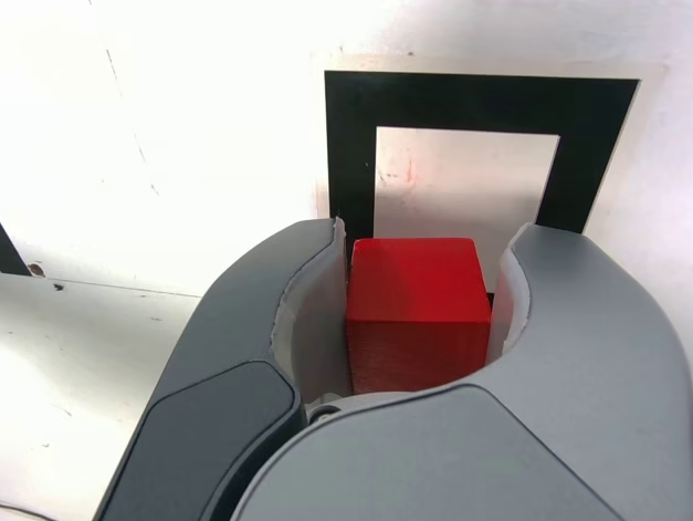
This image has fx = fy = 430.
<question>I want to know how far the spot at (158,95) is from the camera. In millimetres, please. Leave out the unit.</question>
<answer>158</answer>
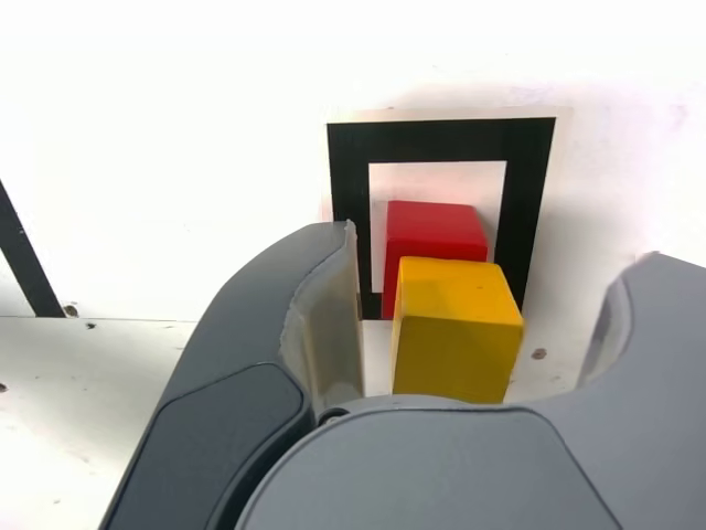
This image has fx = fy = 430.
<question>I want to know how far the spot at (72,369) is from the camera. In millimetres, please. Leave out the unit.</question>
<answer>281</answer>
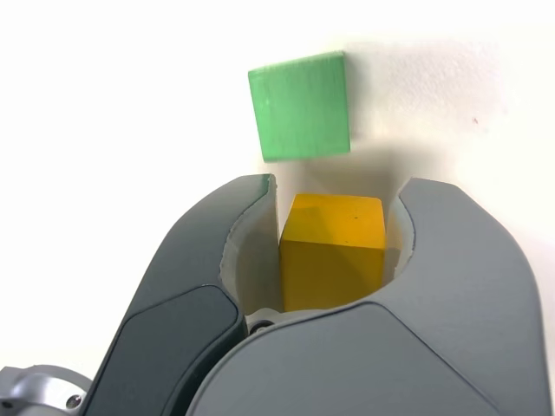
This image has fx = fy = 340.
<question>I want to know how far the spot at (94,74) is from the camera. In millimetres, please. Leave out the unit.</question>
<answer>187</answer>
